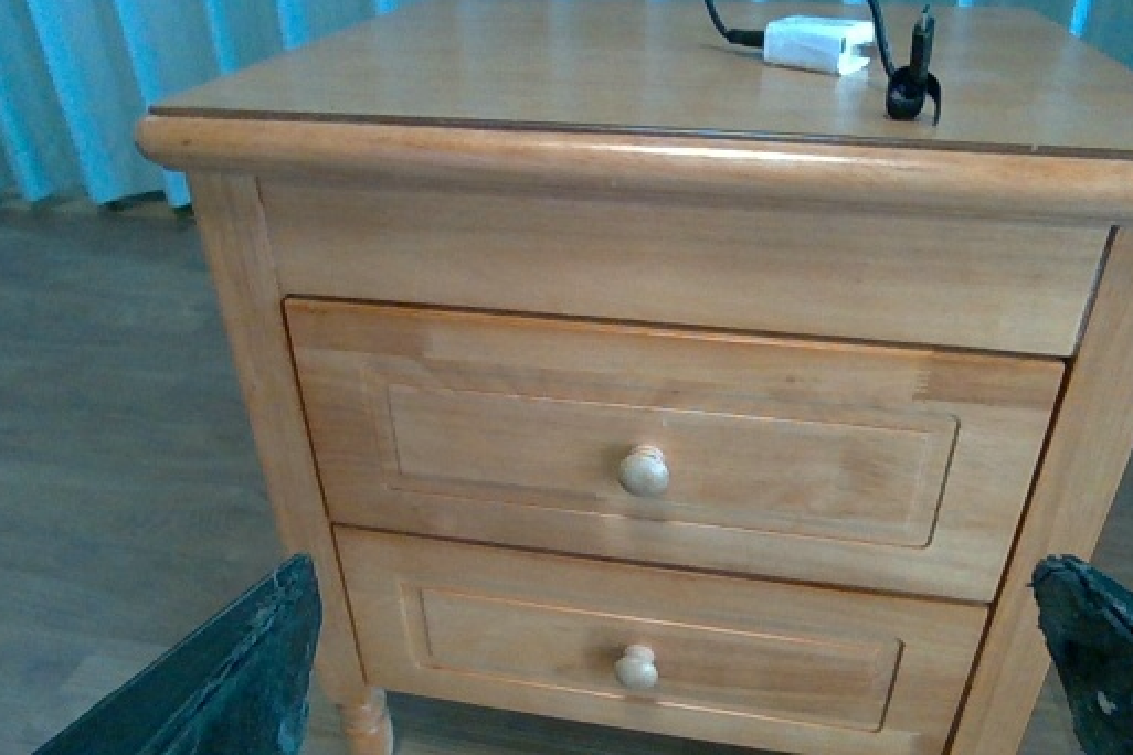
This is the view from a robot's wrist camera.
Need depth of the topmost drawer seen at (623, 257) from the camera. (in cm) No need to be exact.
Around 40 centimeters
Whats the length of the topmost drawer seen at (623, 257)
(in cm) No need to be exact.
Around 37 centimeters
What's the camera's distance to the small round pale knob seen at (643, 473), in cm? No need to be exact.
Around 43 centimeters
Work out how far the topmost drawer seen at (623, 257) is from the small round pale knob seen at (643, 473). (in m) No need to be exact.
Around 0.11 meters
